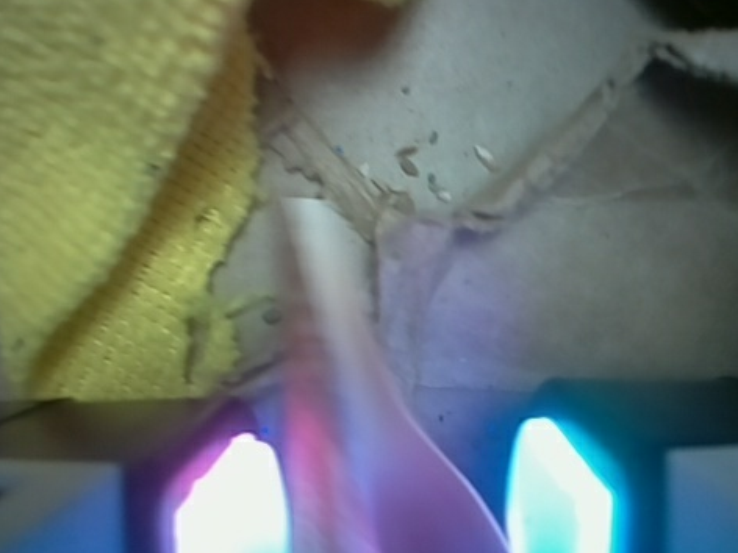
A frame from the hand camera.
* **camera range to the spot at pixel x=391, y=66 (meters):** 0.071
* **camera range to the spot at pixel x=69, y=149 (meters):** 0.052
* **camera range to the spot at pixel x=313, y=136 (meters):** 0.070
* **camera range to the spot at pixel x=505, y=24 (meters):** 0.072
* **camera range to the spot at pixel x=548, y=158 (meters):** 0.068
